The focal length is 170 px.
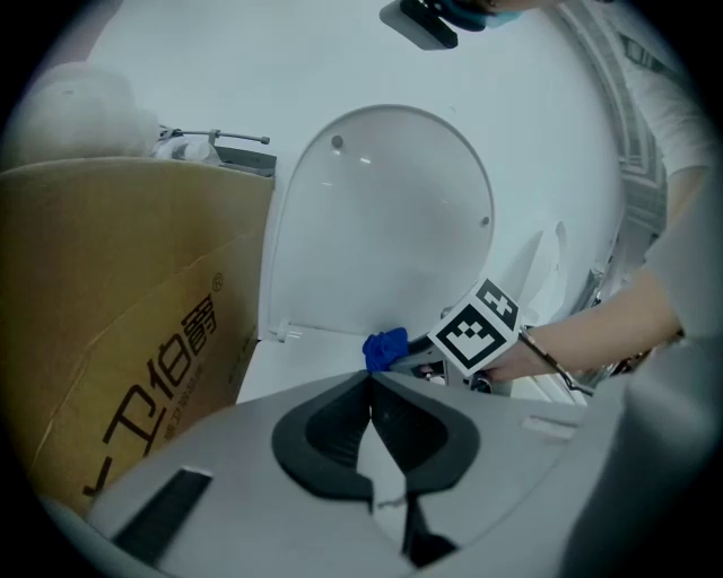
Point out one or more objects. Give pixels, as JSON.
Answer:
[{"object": "cardboard box", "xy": [124, 316]}]

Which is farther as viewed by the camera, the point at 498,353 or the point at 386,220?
the point at 386,220

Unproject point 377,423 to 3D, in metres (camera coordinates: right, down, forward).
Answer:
(0.010, 0.085, 0.089)

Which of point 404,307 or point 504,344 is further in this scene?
point 404,307

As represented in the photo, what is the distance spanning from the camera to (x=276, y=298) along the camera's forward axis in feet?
0.846

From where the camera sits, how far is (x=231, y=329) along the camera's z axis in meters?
0.324

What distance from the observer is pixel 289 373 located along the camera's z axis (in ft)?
0.737

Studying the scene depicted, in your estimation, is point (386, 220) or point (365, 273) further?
point (365, 273)

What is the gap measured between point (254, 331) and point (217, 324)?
0.278 m

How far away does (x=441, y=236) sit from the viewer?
10.38 inches

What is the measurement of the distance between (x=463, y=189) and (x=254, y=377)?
1.413ft

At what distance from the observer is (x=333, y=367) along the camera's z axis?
261 mm

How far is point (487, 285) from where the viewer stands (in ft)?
0.565

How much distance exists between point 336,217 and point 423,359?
22.9 centimetres

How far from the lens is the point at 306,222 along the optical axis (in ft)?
0.717

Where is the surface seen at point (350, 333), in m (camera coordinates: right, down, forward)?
(-0.023, 0.088, 0.319)

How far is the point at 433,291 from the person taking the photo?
308mm

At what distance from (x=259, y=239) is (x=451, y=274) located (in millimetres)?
467
